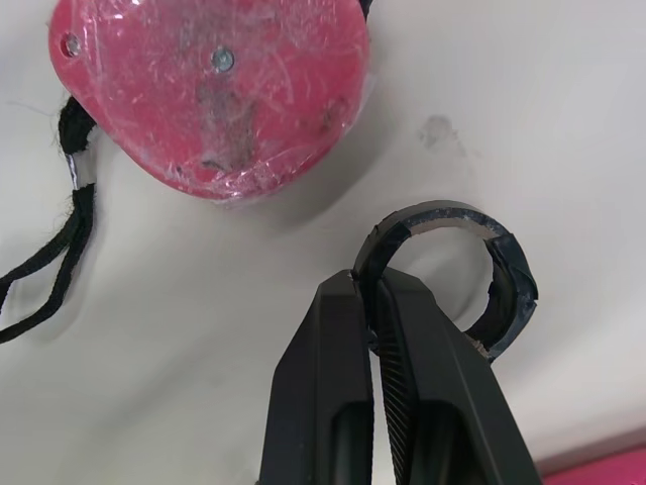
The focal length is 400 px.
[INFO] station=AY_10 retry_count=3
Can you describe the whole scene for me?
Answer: A black gripper reaches in from the bottom and holds the side of a black ring over a white surface. At the top left is a scuffed, rounded pink object with a black cord loop attached. Part of another pink item shows in the bottom right corner.
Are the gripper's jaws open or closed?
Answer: The jaws are nearly closed, pinching the edge of something thin.
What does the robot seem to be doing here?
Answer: It seems to be picking up or moving a black ring.
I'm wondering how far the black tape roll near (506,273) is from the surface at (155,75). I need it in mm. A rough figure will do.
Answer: Roughly 87 millimetres.
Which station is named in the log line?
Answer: The station is AY_10.
